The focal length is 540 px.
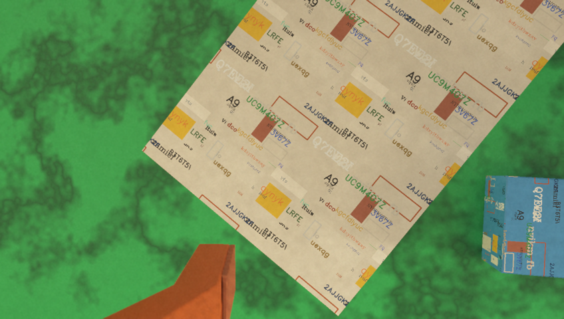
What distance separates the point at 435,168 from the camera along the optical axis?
0.416 m

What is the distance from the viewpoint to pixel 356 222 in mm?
424

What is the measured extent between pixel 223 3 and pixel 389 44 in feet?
0.459

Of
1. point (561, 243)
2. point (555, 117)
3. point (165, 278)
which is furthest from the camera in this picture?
point (165, 278)

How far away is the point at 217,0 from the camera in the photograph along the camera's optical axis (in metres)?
0.447

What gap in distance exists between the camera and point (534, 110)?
0.407 m

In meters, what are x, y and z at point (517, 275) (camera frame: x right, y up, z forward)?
(0.177, -0.087, 0.405)

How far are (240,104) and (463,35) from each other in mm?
183

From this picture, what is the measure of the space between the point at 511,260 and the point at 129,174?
30.1cm

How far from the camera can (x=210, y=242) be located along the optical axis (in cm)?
44.1

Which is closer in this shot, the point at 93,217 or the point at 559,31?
the point at 559,31

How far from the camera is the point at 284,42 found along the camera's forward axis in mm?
437

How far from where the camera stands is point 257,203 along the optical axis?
43.6cm

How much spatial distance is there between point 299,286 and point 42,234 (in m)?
0.226

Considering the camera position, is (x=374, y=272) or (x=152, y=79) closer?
(x=374, y=272)

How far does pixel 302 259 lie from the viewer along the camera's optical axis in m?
0.430

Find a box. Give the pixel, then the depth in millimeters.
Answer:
(524, 225), 347 millimeters

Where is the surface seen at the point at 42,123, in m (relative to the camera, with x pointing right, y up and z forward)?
(-0.208, 0.031, 0.467)
